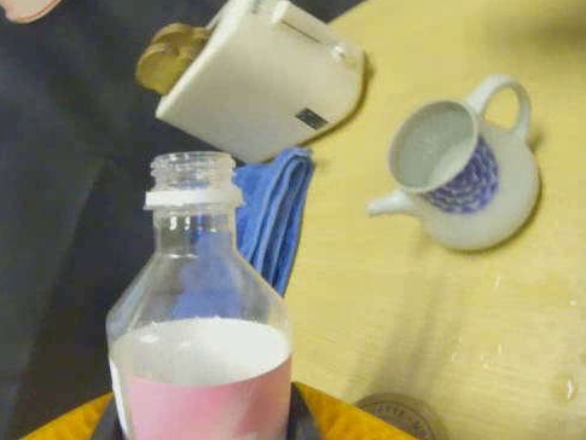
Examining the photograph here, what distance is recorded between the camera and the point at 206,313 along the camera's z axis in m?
0.101

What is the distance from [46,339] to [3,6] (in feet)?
1.685

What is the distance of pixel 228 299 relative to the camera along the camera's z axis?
106 mm

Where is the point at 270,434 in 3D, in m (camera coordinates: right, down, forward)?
(-0.003, 0.078, 0.107)

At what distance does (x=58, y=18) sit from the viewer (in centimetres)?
38.0

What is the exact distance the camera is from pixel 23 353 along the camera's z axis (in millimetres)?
342

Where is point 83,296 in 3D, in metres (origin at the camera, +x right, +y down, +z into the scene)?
(-0.239, 0.103, 0.392)

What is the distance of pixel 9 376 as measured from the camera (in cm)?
32.8

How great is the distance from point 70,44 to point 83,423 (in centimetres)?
49.6

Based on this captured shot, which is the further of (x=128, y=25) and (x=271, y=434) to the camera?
(x=128, y=25)

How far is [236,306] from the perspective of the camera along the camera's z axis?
10.6 cm

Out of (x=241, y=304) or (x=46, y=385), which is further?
(x=46, y=385)

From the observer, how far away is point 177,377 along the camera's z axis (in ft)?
0.306

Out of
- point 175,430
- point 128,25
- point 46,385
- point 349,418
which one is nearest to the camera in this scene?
point 175,430

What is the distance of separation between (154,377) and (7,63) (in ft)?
1.583

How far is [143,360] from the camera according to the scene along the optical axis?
0.312ft

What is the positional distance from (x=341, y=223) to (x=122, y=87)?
13.07 inches
